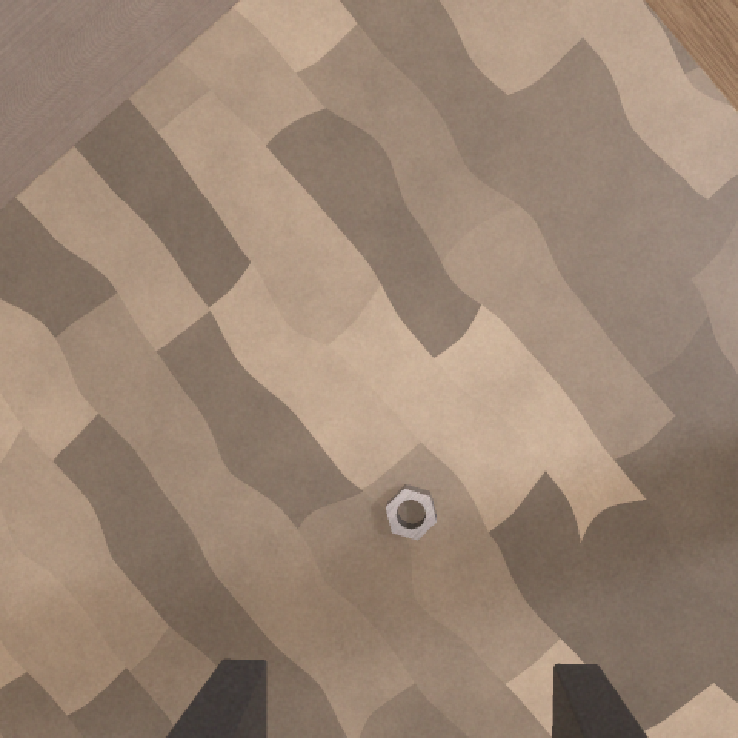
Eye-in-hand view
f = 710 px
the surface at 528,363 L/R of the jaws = right
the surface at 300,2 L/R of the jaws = left
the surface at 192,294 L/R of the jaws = left
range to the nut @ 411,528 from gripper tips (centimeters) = 25
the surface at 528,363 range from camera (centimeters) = 40
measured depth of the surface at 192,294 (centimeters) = 41
